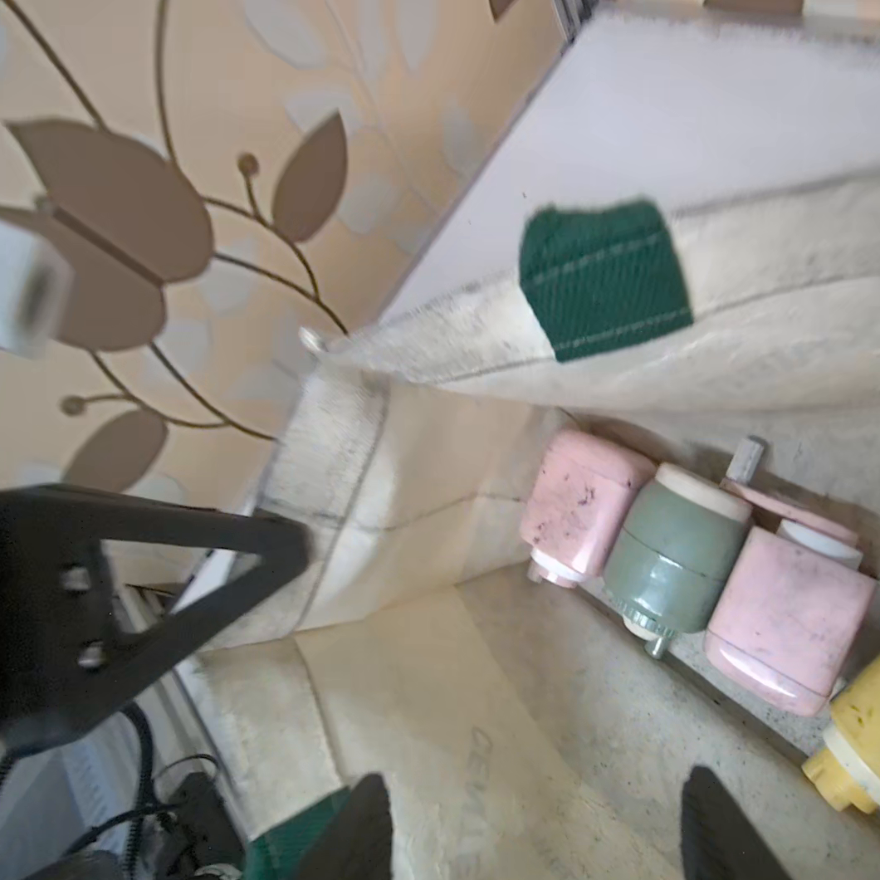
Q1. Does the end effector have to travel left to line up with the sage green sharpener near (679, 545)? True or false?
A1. False

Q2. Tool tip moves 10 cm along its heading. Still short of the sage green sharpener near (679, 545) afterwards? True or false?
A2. True

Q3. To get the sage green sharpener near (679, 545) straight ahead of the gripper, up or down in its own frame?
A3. Down

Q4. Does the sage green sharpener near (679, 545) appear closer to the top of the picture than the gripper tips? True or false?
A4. True

